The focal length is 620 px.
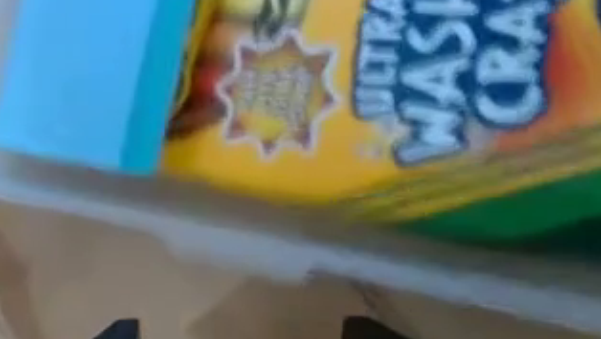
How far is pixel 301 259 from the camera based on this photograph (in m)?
0.137

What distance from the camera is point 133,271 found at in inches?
5.85

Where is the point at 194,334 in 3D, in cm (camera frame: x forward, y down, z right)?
(14.1, 3.8, -2.5)

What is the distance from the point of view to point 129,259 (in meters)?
0.150

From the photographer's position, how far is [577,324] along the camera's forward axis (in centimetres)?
11.9

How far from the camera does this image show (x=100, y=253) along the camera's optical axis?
5.99 inches

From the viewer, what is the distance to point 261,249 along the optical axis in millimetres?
140

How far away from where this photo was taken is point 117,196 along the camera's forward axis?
0.153m

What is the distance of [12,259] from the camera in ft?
0.525

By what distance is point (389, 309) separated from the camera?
0.130m
